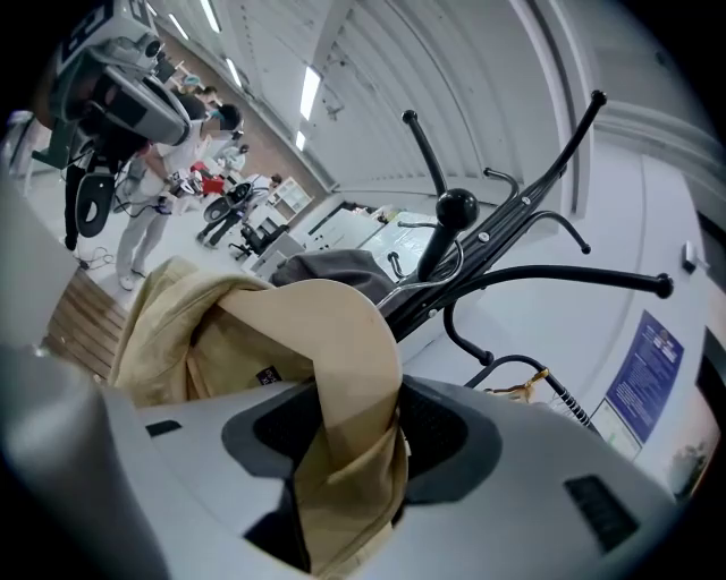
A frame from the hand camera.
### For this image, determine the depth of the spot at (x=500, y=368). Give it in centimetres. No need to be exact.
54 centimetres.

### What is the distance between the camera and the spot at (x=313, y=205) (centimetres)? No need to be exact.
469 centimetres.

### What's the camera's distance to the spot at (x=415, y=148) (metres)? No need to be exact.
1.47 metres.

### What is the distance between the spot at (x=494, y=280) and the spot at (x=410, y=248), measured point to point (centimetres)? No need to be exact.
45 centimetres.

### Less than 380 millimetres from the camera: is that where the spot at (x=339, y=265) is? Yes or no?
Yes.

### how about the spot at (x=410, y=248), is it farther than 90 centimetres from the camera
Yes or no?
No.

